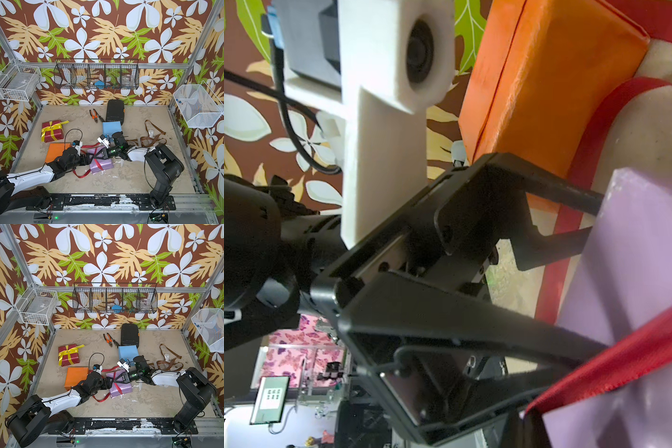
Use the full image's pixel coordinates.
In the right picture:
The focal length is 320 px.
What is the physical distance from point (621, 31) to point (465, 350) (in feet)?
0.65

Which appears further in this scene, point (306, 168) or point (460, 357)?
point (306, 168)

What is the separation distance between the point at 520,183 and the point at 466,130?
0.15 meters

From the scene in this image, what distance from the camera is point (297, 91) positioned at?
12.2 cm

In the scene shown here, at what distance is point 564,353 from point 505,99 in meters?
0.17

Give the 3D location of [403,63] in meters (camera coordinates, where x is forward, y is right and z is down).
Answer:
(0.111, -0.012, -0.048)

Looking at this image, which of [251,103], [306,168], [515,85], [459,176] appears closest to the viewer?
[459,176]

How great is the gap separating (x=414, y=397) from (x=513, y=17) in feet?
0.73

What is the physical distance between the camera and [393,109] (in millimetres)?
127

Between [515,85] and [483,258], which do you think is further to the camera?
[515,85]

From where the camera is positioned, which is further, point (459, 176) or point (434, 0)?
point (459, 176)

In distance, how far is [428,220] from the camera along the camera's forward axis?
0.460ft

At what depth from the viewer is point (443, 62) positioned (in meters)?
0.13

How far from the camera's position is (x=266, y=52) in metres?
0.55

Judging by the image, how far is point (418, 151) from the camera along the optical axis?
0.15 m

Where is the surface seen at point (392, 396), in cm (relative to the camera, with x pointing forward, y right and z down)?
(11.1, -1.8, 5.5)

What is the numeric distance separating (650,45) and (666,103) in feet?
0.15

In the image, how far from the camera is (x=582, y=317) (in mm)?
105

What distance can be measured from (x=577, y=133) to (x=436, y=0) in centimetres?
14.3

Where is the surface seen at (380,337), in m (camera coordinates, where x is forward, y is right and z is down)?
(0.105, -0.020, 0.034)

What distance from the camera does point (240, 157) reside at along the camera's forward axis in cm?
62.6

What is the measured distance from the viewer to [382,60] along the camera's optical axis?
0.344ft

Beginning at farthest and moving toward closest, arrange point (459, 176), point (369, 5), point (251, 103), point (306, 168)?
point (306, 168) > point (251, 103) > point (459, 176) > point (369, 5)
